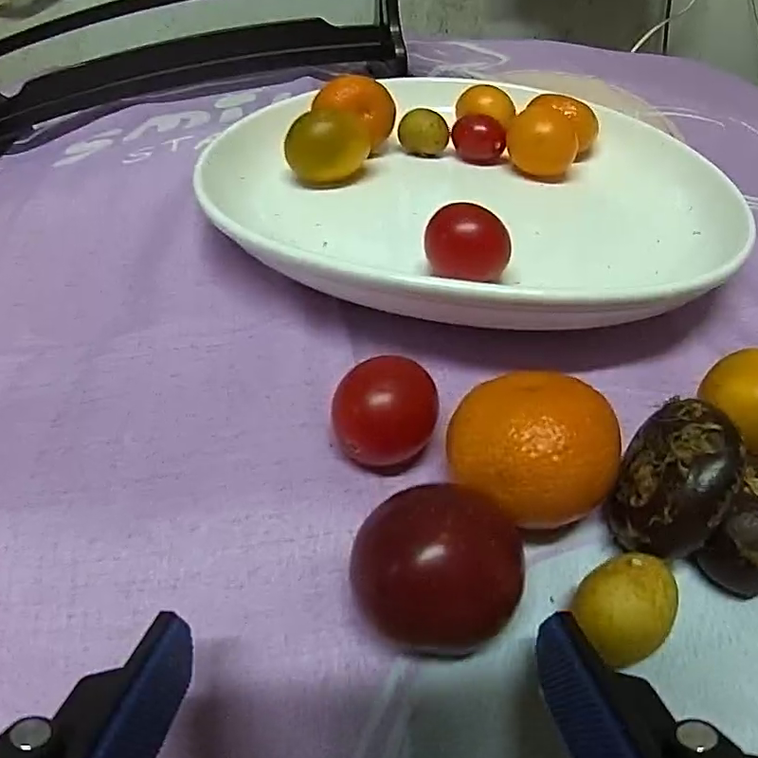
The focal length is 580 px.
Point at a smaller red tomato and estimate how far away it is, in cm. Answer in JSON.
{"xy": [384, 412], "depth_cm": 14.9}
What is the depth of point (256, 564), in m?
0.147
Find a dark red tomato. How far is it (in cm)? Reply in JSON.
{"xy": [436, 568], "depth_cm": 11.2}
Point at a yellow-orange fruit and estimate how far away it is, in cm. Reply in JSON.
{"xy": [757, 400], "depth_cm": 13.9}
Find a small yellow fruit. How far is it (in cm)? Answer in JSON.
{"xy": [626, 607], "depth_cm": 11.5}
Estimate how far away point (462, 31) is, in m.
0.841
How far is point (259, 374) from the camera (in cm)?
18.9
